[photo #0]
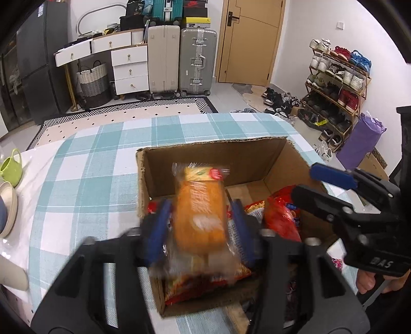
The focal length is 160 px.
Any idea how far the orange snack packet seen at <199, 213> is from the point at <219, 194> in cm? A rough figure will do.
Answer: 2 centimeters
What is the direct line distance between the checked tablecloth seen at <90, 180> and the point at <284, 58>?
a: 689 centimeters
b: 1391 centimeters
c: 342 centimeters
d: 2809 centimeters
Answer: c
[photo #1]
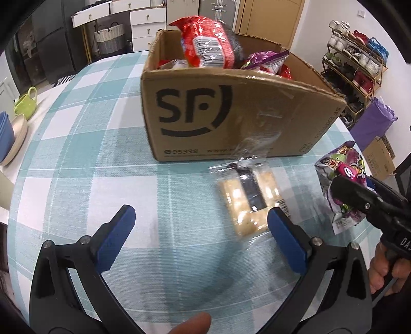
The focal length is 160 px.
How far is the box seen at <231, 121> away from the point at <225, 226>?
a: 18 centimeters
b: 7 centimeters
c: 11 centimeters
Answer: c
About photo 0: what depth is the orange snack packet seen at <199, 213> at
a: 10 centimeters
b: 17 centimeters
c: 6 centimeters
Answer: a
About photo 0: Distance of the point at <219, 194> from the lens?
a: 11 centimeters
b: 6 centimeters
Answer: a
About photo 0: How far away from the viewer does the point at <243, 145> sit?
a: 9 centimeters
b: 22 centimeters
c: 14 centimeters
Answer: b
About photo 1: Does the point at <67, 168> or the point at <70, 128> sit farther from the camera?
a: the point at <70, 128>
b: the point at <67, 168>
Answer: a
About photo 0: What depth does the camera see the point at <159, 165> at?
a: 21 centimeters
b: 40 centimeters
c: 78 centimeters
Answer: a
